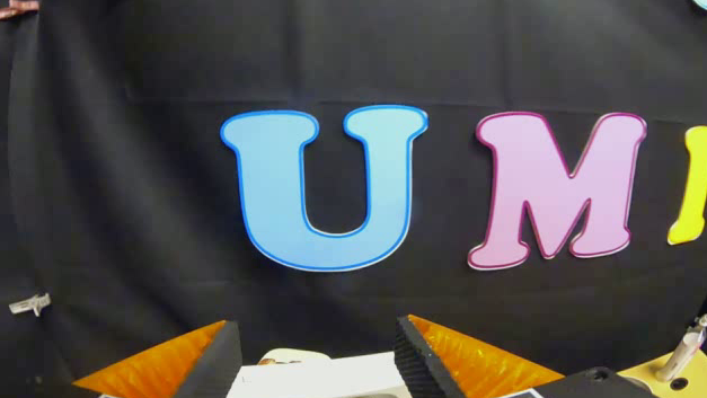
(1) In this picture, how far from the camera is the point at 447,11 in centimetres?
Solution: approximately 50.9 cm
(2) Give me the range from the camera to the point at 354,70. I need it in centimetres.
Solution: approximately 53.8 cm
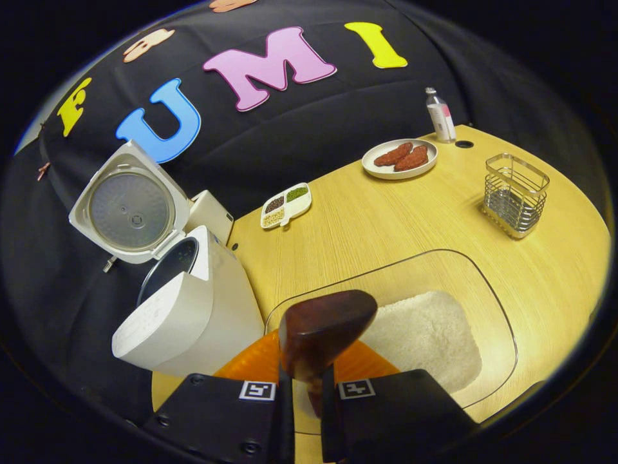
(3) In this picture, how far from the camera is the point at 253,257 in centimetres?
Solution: approximately 47.6 cm
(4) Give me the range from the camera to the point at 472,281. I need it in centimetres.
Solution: approximately 20.1 cm
